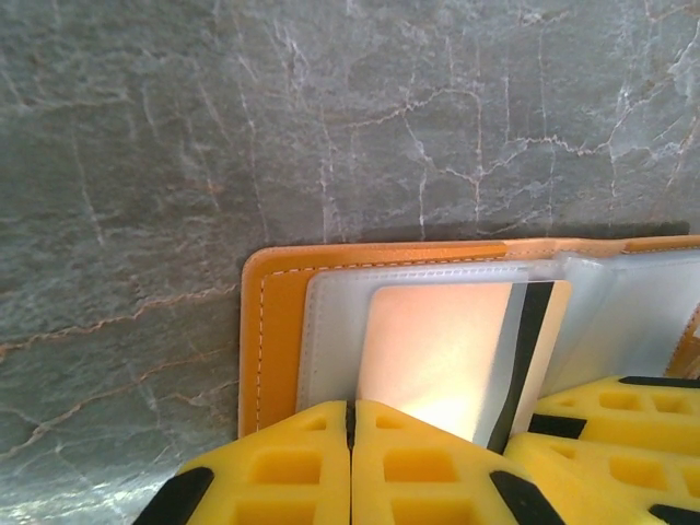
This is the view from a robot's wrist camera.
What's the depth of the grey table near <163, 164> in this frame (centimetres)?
roughly 6.4 cm
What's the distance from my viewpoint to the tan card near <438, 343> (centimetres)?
roughly 9.4 cm
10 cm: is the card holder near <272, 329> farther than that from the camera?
no
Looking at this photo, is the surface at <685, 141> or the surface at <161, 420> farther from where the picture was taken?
the surface at <685, 141>
